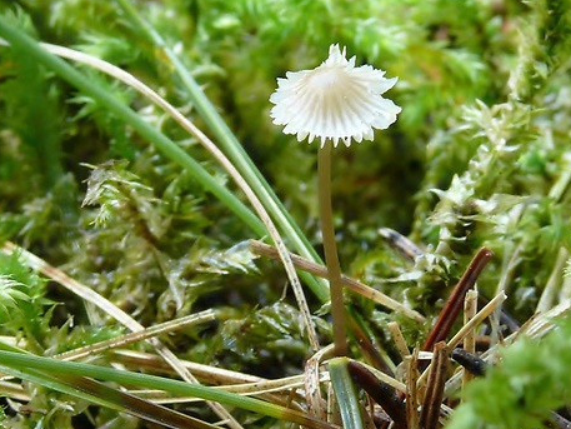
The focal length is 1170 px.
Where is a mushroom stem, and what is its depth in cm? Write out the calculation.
Position in the image: (330, 245)
Edge pixels: (322, 145), (340, 353)
Size in pixels = sqrt((340 - 322)^2 + (353 - 145)^2) = 209 px
True size ≈ 2.2 cm
Depth = focal length * true size / size in pixels = 1170 * 2.2 / 209 = 12.3 cm
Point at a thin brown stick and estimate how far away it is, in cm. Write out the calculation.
Position in the image: (345, 280)
Edge pixels: (249, 242), (425, 319)
Size in pixels = sqrt((425 - 249)^2 + (319 - 242)^2) = 192 px
True size ≈ 2.2 cm
Depth = focal length * true size / size in pixels = 1170 * 2.2 / 192 = 13.4 cm
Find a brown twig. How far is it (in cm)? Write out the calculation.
Position in the image: (457, 299)
Edge pixels: (426, 350), (486, 248)
Size in pixels = sqrt((486 - 426)^2 + (350 - 248)^2) = 118 px
True size ≈ 1.3 cm
Depth = focal length * true size / size in pixels = 1170 * 1.3 / 118 = 12.9 cm
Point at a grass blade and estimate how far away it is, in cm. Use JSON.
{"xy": [124, 116], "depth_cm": 14.7}
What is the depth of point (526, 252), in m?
0.146
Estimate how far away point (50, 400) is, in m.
0.131
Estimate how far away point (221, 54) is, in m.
0.178
